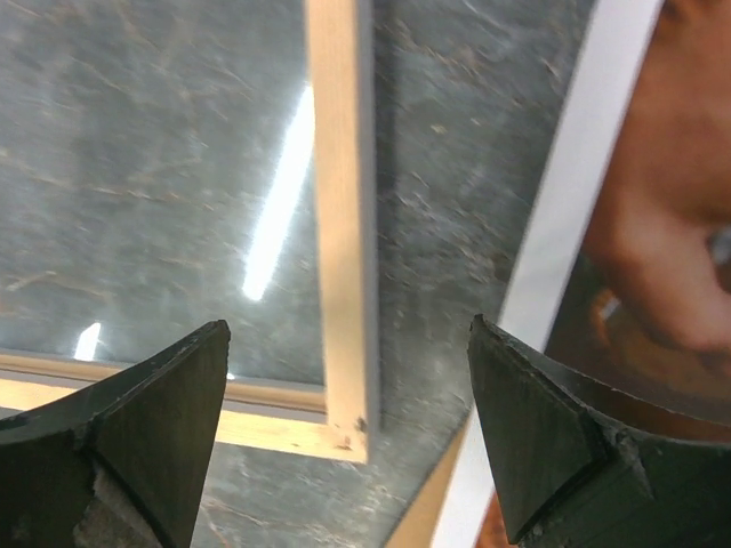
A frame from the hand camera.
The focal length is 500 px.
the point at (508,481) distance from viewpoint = 0.11 m
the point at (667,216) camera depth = 0.15 m
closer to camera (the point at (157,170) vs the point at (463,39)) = the point at (463,39)
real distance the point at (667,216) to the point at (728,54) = 0.05 m
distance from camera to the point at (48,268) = 0.22 m
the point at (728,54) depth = 0.14 m
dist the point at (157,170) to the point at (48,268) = 0.08 m
